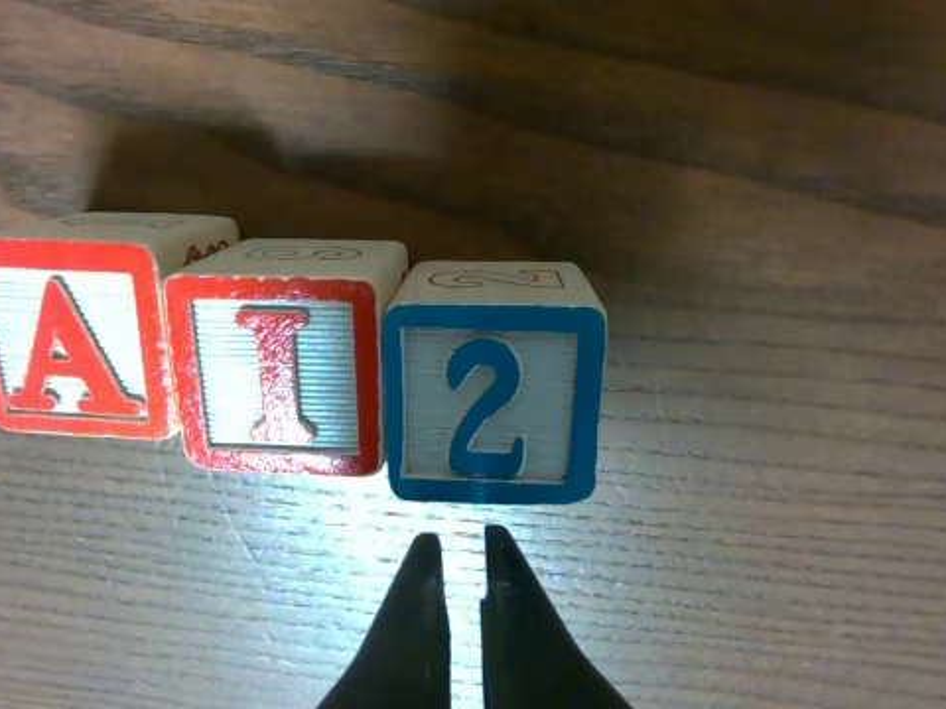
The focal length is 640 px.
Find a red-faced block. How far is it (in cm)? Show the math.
Location: (274, 304)
Edges: (174, 357), (379, 357)
Span in the image = 379 − 174 = 205 px
True span ≈ 2.9 cm
Depth = focal length × true span / span in the image = 640 × 2.9 / 205 = 9.1 cm
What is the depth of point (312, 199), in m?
0.111
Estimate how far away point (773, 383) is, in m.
0.115
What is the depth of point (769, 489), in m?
0.122
